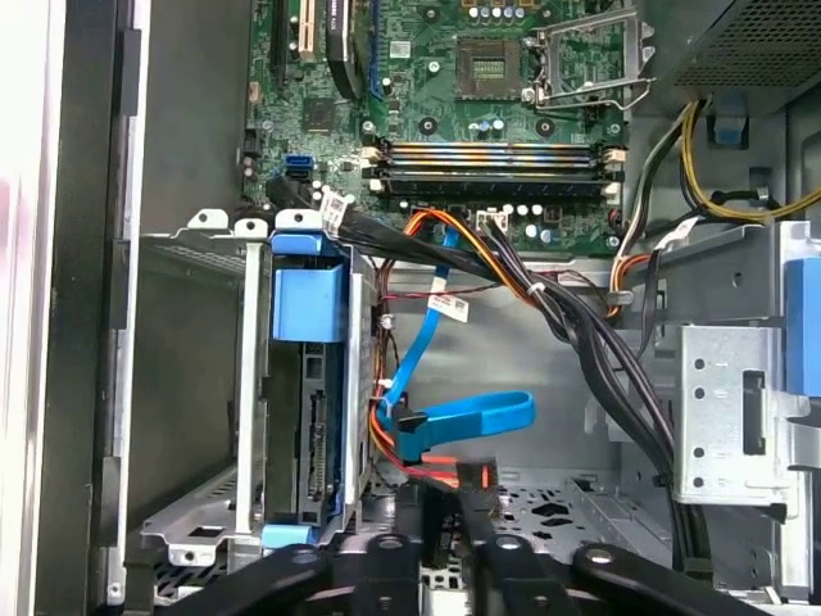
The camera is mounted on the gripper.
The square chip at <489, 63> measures 4.1 centimeters across.
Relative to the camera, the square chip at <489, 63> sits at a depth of 32.8 centimeters.
